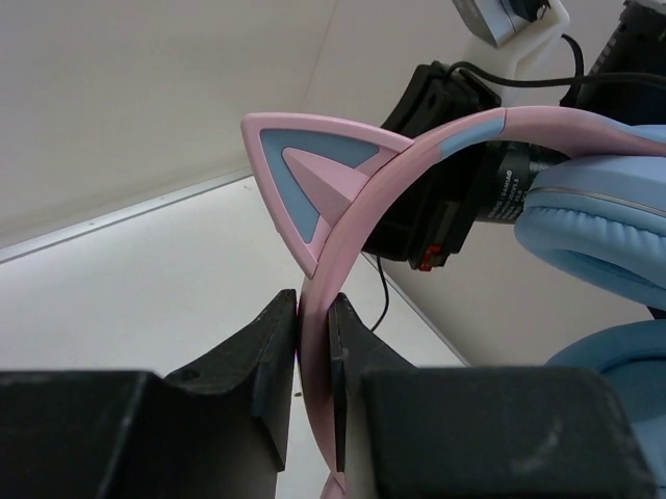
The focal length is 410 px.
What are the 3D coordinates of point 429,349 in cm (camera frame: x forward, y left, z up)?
(76.6, -17.6, -17.8)

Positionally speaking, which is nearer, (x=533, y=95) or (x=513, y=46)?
(x=513, y=46)

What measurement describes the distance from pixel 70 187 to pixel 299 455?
531 millimetres

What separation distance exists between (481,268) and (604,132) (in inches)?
25.39

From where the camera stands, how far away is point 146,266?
0.659m

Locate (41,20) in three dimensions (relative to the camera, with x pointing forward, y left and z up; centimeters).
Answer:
(43.2, 31.5, 25.2)

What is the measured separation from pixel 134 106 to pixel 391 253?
516 mm

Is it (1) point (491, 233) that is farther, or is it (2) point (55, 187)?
(1) point (491, 233)

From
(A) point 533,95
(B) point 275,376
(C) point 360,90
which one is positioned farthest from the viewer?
(C) point 360,90

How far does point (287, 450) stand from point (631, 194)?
55.9cm

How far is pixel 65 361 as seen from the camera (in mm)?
540

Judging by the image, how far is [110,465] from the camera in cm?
3.0

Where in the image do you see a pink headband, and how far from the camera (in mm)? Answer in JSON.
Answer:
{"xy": [349, 234], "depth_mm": 129}

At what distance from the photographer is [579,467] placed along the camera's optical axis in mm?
30

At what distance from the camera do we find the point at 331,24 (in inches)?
29.48

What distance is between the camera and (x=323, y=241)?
5.14 inches

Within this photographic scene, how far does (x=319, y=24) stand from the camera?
2.354 ft

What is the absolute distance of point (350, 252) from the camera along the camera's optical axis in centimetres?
13.0
